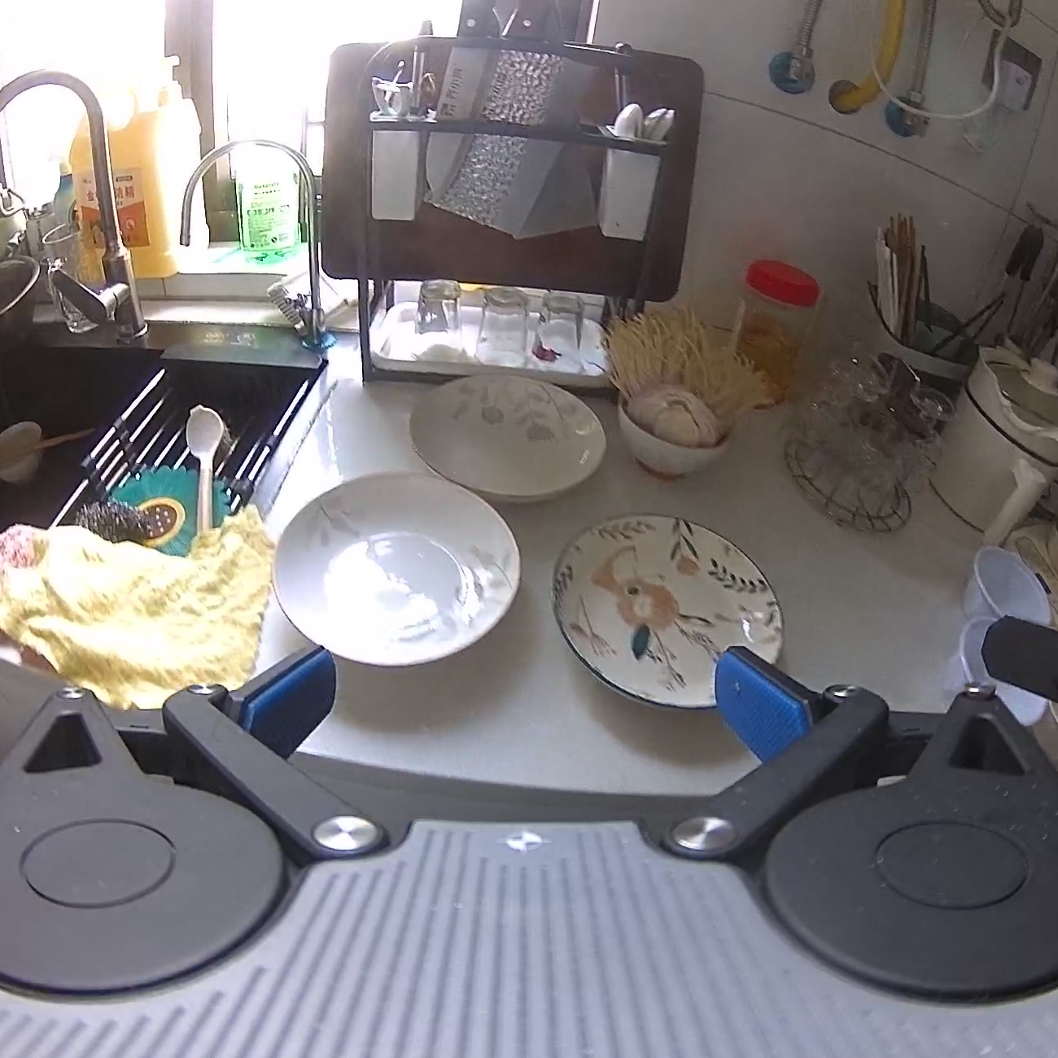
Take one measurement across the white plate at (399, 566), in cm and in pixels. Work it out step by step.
True size ≈ 18.5 cm
Edges: (274, 578), (520, 560)
Size in the image = sqrt((520 - 274)^2 + (578 - 560)^2) = 247 px
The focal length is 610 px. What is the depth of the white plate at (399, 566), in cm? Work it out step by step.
Depth = focal length * true size / size in the image = 610 * 18.5 / 247 = 45.7 cm
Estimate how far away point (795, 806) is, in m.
0.065
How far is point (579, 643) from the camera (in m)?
0.432
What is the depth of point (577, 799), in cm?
37.1
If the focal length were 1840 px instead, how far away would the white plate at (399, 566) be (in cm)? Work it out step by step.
Depth = focal length * true size / size in the image = 1840 * 18.5 / 247 = 137.8 cm
